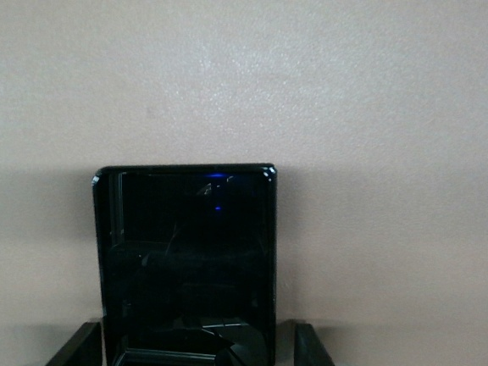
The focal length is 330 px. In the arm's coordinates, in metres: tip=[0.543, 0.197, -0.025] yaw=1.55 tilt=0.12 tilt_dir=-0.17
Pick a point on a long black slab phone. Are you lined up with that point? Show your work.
Long black slab phone: at (186, 284)
Spot straight below the gripper: (198, 331)
Gap right in the picture ≈ -0.002 m
Gap up in the picture ≈ 0.039 m
Picture right, in the arm's axes = (cos(yaw), sin(yaw)) = (cos(1.55), sin(1.55)) = (0.021, 1.000)
Picture up, in the arm's axes = (-sin(yaw), cos(yaw)) = (-1.000, 0.021)
Move = gap right × picture right + gap up × picture up = -0.002 × (0.021, 1.000) + 0.039 × (-1.000, 0.021) = (-0.039, -0.001) m
New position = tip + move = (0.543, 0.197) + (-0.039, -0.001) = (0.504, 0.196) m
Distance to move = √((-0.039)² + (-0.001)²) = 0.039 m
Lined up (within 0.02 m)? 0.039 ≥ 0.02, so no
